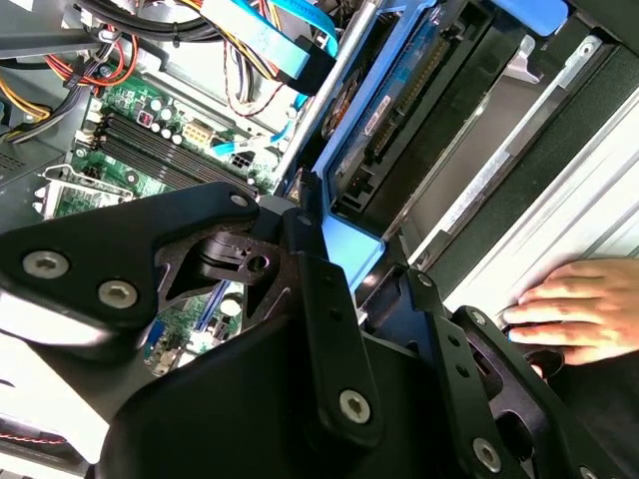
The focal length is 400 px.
Operator: Farther one, the spot at pixel (362,242) or the spot at pixel (258,101)?
Robot: the spot at pixel (258,101)
Operator: Which is at a greater distance from the camera, the spot at pixel (174,99) or the spot at pixel (311,86)?
Robot: the spot at pixel (174,99)
Operator: Give me the range from the camera to the spot at pixel (52,93). Round it.
Robot: 12in
Operator: Estimate the camera's range to the spot at pixel (66,229). Round it.
Robot: 3in
Operator: Estimate depth: the spot at pixel (486,386). Round it.
Robot: 4in
